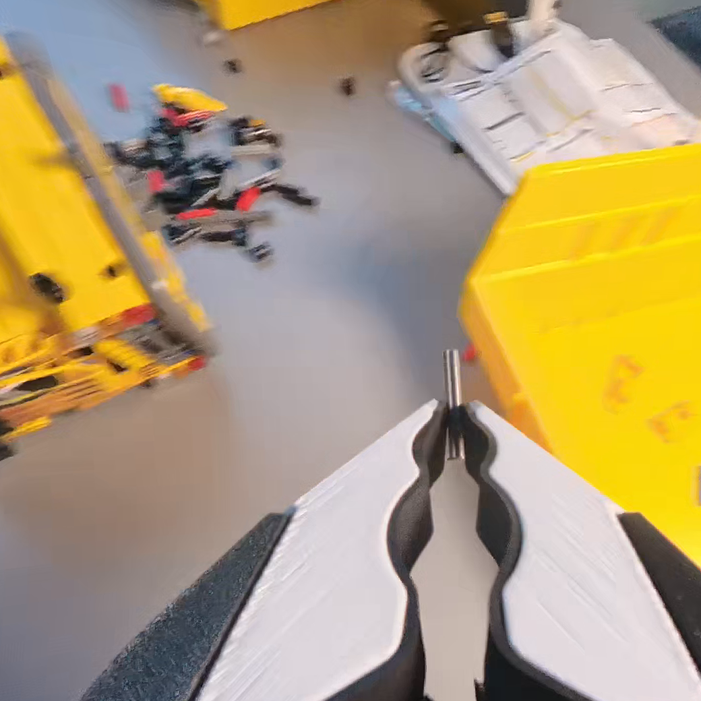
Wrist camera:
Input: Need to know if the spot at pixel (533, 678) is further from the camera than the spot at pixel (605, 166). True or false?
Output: false
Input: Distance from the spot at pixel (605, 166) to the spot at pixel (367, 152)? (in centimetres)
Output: 18.1 cm
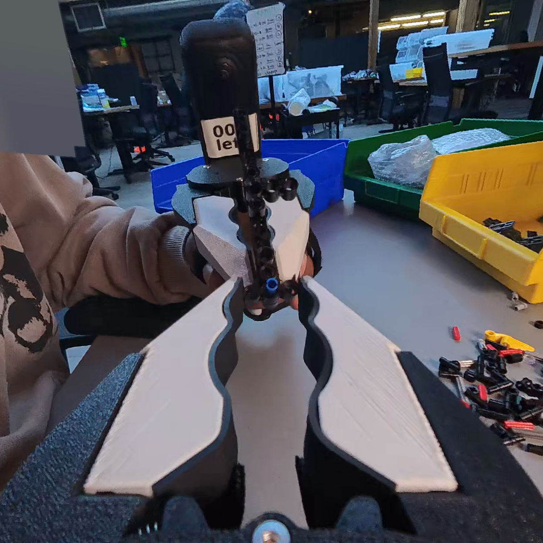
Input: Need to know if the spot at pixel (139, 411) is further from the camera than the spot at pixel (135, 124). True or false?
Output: false
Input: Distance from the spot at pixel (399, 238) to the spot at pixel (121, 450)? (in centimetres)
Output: 48.7 cm
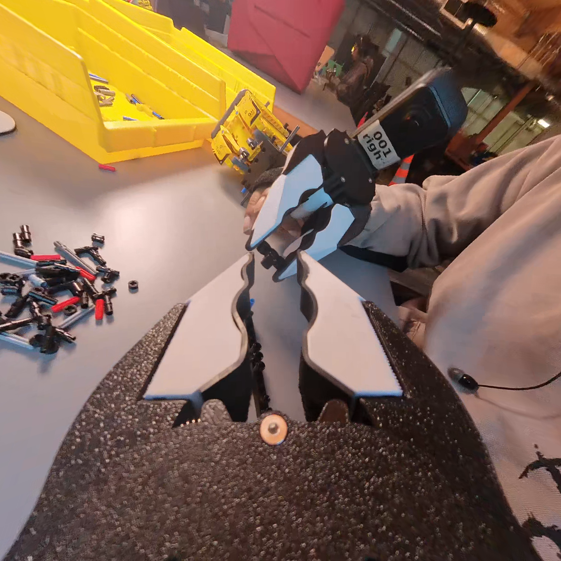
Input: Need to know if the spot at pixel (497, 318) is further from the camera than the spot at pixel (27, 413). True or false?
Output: true
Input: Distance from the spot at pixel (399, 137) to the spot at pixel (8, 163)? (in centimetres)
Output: 36.2 cm
